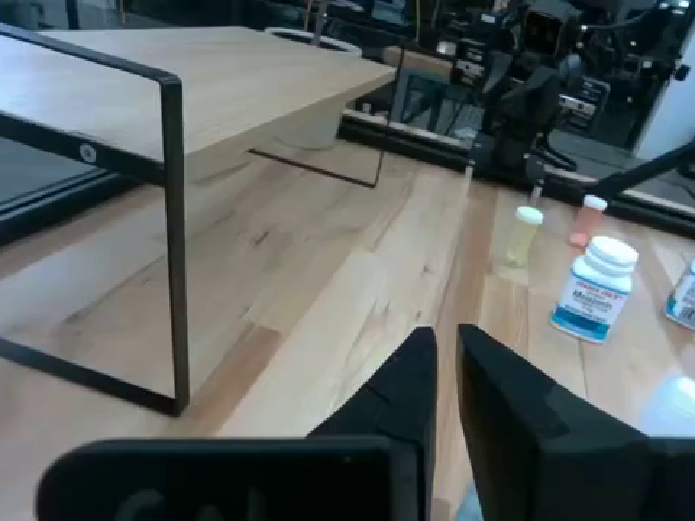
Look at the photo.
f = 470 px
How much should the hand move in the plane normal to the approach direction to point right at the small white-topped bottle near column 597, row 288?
15.0 centimeters right; 9.4 centimeters down
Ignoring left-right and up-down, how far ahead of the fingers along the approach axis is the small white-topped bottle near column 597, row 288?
26.0 centimeters
